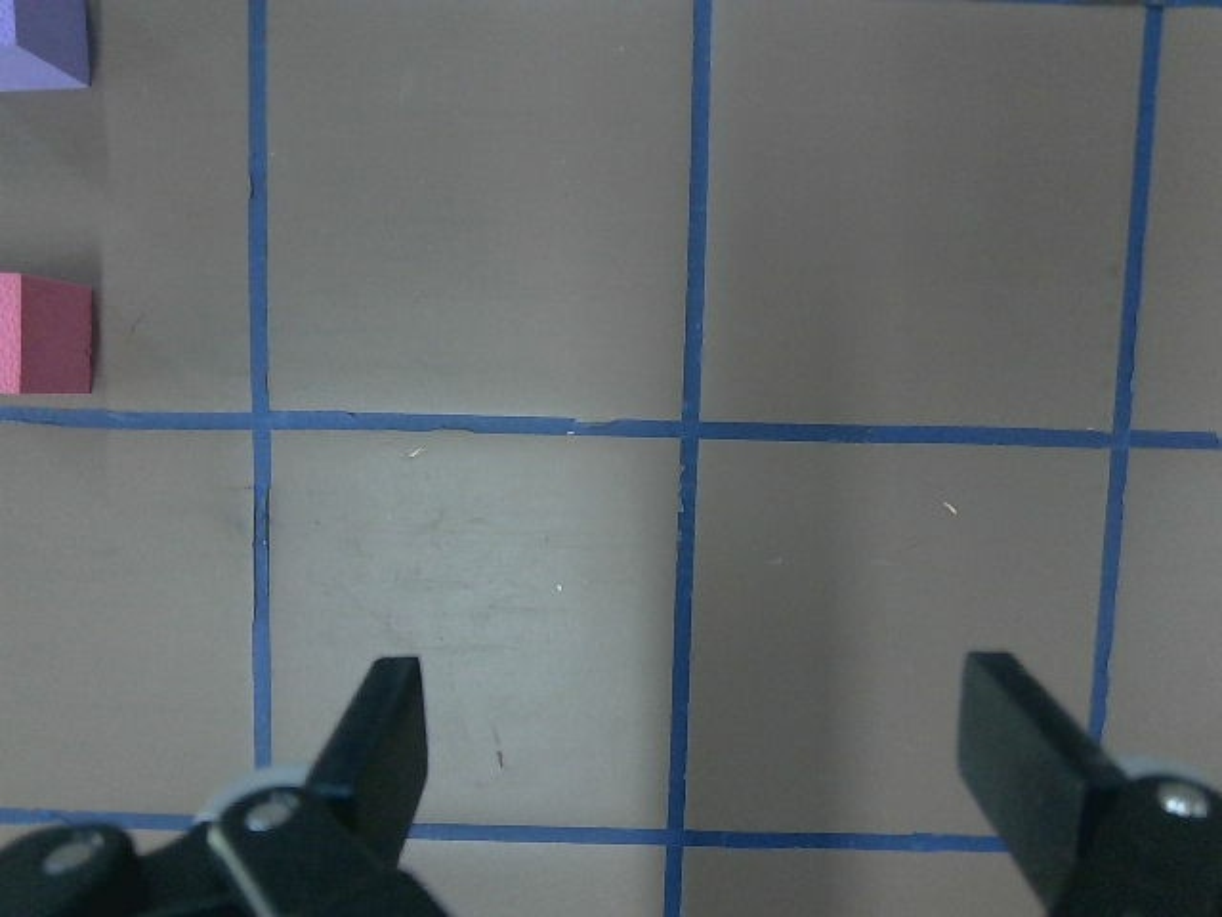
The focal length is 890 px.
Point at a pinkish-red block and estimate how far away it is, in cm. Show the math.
Location: (44, 314)
Opposite edges: (45, 279), (45, 392)
Size in the image = 392 - 279 = 113 px
Actual size ≈ 5.8 cm
Distance = focal length · actual size / size in the image = 890 · 5.8 / 113 = 45.7 cm
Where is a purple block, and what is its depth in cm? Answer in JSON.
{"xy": [44, 37], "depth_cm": 44.6}
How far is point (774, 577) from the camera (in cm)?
50.5
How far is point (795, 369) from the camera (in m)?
0.494
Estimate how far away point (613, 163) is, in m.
0.484
